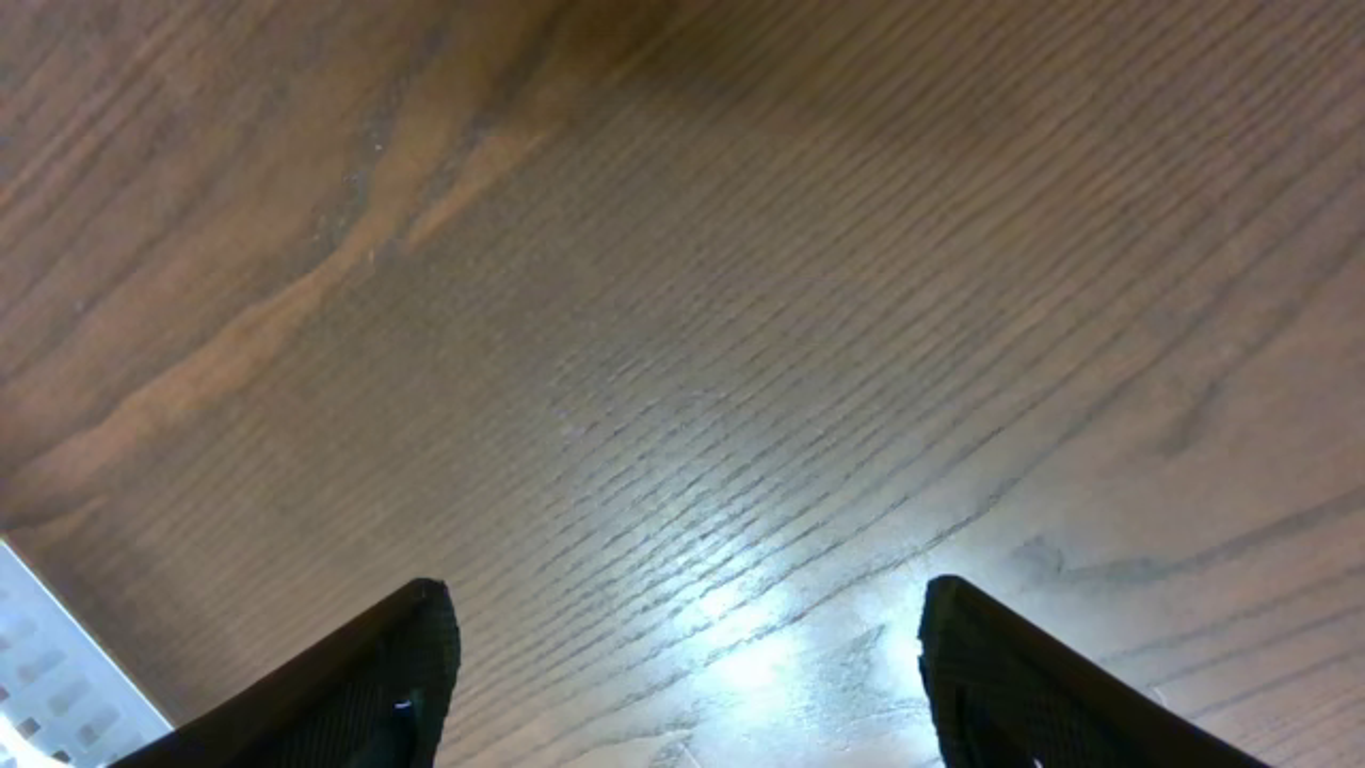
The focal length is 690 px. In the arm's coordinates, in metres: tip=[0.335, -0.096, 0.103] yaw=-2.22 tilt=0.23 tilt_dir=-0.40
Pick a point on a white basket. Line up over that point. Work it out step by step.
White basket: pixel (77, 715)
Where the gripper would land: (701, 418)
Gap right in the picture ≈ -0.225 m
Gap up in the picture ≈ -0.117 m
Picture right, in the arm's axes = (cos(yaw), sin(yaw)) = (cos(-2.22), sin(-2.22)) = (-0.605, -0.797)
Picture up, in the arm's axes = (-sin(yaw), cos(yaw)) = (0.797, -0.605)
Move = gap right × picture right + gap up × picture up = -0.225 × (-0.605, -0.797) + (-0.117) × (0.797, -0.605) = (0.043, 0.250) m
New position = tip + move = (0.335, -0.096) + (0.043, 0.250) = (0.378, 0.154) m
Distance to move = √(0.043² + 0.250²) = 0.254 m
Lined up already (within 0.02 m)? 0.254 ≥ 0.02, so no
